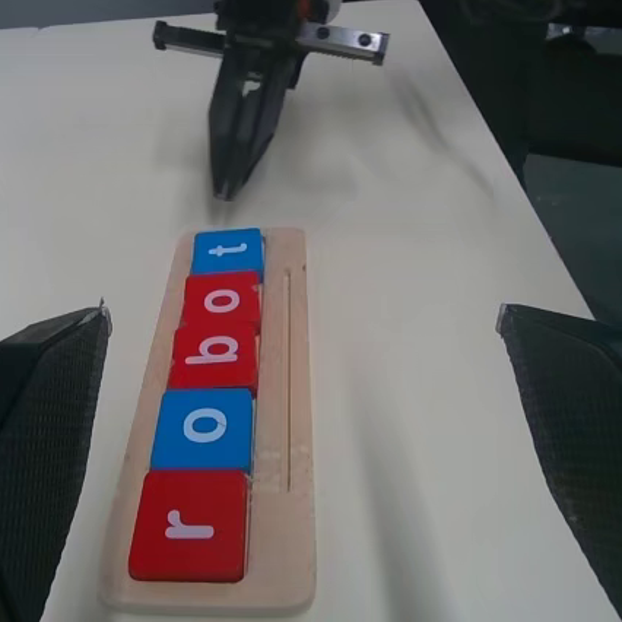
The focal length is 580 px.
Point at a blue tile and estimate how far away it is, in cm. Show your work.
Pixel: (206, 424)
Opposite edges: (156, 427), (251, 430)
Apparent span = sqrt((251 - 156)**2 + (430 - 427)**2) = 95 px
True span ~ 3.1 cm
Depth = focal length * true span / apparent span = 580 * 3.1 / 95 = 18.9 cm
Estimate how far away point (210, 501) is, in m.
0.166
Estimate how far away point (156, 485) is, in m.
0.171
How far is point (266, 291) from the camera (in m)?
0.244
